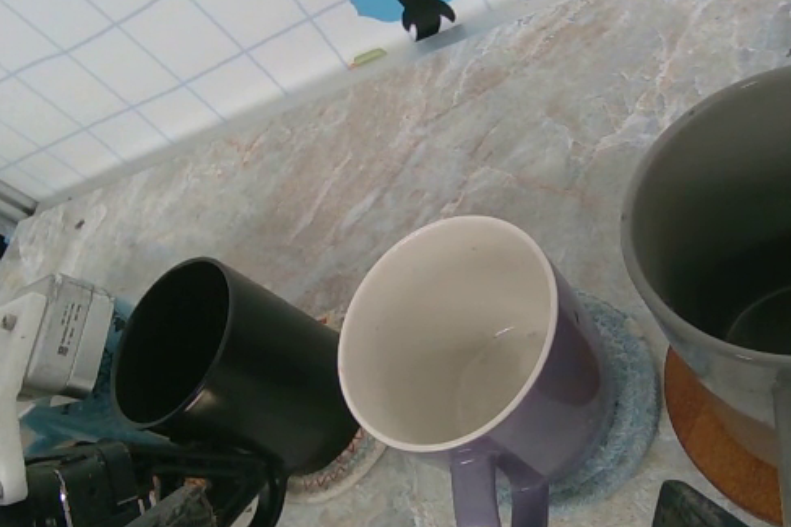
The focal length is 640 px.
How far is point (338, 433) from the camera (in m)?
0.315
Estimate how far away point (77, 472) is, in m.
0.214
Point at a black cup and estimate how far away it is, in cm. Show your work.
Pixel: (226, 366)
Edges: (218, 444), (270, 292)
Size in the image = √((270 - 218)² + (444 - 292)²) = 161 px
True size ≈ 7.1 cm
Depth = focal length · true size / size in the image = 640 · 7.1 / 161 = 28.2 cm
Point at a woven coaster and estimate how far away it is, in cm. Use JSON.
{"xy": [340, 464], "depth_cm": 32.1}
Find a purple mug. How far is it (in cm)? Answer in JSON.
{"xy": [462, 342], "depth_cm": 28.9}
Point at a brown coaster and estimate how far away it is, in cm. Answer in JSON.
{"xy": [721, 448], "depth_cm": 23.0}
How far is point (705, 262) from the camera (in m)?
0.200
